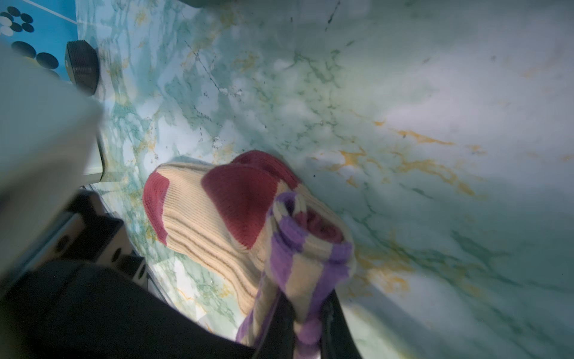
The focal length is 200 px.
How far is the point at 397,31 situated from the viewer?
0.078 m

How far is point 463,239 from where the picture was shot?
0.072 metres

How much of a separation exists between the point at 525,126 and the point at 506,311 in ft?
0.191

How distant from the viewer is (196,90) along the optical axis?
0.164m

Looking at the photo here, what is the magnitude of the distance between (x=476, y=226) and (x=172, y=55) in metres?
0.241

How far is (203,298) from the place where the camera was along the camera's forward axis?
0.645 feet

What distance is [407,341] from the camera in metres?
0.088

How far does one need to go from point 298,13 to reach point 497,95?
0.091 m

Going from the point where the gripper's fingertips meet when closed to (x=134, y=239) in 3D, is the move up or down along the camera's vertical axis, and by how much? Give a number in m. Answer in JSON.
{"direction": "down", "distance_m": 0.042}

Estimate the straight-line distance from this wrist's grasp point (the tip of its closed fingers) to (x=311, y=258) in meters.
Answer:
0.033

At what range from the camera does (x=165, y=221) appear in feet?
0.616

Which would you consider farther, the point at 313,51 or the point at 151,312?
the point at 313,51

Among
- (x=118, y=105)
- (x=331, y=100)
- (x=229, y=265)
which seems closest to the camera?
(x=331, y=100)

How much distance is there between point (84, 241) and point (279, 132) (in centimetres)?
9.7

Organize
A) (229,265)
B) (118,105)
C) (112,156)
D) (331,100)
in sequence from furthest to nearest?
(112,156)
(118,105)
(229,265)
(331,100)

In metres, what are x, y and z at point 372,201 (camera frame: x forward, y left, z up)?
(0.090, -0.031, -0.011)

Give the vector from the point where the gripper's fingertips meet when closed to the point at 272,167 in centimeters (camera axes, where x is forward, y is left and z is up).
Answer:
(2.3, 1.6, 5.4)

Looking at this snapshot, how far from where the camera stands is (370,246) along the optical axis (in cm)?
9.3

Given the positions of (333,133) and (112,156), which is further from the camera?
(112,156)

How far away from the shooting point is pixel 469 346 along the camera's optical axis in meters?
0.075

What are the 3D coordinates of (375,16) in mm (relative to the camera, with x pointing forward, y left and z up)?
(81, -29, 60)

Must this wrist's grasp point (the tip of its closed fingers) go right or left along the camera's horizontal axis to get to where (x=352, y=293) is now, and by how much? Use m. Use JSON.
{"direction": "right", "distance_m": 0.026}

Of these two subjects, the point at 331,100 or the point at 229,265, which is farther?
the point at 229,265

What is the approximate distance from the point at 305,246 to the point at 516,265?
6.9 cm

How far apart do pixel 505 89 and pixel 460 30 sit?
0.076 ft

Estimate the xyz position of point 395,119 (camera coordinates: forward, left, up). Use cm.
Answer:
(8.1, -3.7, 2.1)

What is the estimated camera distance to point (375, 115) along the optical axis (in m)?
0.085
